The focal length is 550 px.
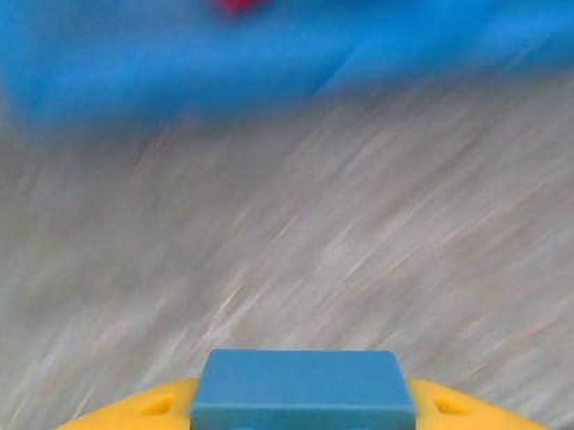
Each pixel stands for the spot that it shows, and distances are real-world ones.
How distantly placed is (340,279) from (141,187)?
0.301 feet

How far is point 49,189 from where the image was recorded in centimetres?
21.6

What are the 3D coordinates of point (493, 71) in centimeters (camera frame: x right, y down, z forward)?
(10.2, -7.1, 26.6)

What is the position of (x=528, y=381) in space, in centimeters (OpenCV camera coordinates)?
(11.0, 7.6, 24.7)

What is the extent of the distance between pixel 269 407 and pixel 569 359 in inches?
9.09

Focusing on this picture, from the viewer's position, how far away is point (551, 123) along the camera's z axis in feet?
0.885

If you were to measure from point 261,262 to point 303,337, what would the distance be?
3.6 centimetres

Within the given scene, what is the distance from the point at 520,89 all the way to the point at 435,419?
0.234 meters

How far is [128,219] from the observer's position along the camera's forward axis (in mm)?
220

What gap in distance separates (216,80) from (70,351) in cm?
11.6

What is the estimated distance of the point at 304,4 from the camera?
0.811ft

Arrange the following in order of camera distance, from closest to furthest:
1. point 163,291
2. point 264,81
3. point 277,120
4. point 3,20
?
point 3,20, point 264,81, point 163,291, point 277,120

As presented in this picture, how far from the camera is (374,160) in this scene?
247mm

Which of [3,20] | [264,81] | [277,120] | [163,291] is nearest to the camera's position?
[3,20]

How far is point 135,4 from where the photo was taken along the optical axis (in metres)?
0.231

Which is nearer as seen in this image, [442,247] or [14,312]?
[14,312]

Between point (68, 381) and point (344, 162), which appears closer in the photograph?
point (68, 381)

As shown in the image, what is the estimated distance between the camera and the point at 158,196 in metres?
0.224

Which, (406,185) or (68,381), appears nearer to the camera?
(68,381)

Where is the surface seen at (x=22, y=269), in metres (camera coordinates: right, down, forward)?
(-0.101, 0.021, 0.210)

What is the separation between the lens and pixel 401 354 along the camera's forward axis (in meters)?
0.237

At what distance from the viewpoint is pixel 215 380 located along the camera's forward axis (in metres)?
0.076

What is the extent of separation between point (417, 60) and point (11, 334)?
0.183 meters
